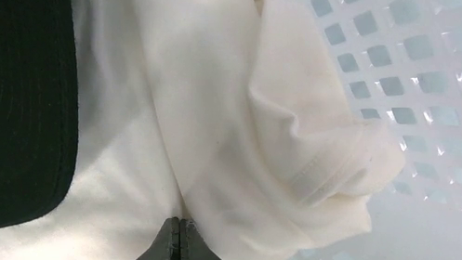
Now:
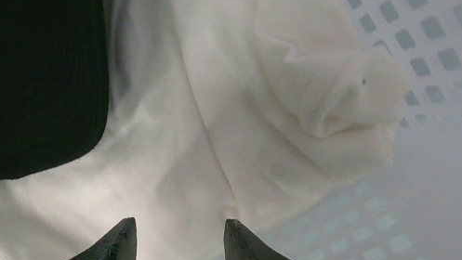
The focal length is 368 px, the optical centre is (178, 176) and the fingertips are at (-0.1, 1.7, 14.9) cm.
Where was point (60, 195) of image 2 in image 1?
out of view
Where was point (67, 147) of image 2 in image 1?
[2, 210]
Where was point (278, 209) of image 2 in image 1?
out of view
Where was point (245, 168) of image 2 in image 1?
[222, 230]
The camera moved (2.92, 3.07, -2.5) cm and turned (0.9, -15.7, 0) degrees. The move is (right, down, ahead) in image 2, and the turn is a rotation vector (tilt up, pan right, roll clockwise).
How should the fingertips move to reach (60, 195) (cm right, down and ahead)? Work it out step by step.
Same point in image 1: out of view, so can't triangulate
Estimated depth ≈ 20.5 cm
Right of the camera = (x - centre x) * depth / focal length = (60 - 178) * 20.5 / 368 = -6.6 cm
Down from the camera = (y - centre y) * depth / focal length = (195 - 176) * 20.5 / 368 = 1.1 cm
Offset = (right, down, depth) - fingertips = (-6.6, 1.1, 20.5) - (-0.1, 1.7, 14.9) = (-6.5, -0.6, 5.6) cm
Between the fingers? no
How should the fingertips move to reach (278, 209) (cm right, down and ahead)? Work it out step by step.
Same point in image 1: out of view, so can't triangulate
Estimated depth ≈ 16.7 cm
Right of the camera = (x - centre x) * depth / focal length = (278 - 178) * 16.7 / 368 = 4.5 cm
Down from the camera = (y - centre y) * depth / focal length = (209 - 176) * 16.7 / 368 = 1.5 cm
Offset = (right, down, depth) - fingertips = (4.5, 1.5, 16.7) - (-0.1, 1.7, 14.9) = (4.6, -0.2, 1.8) cm
Between the fingers? maybe
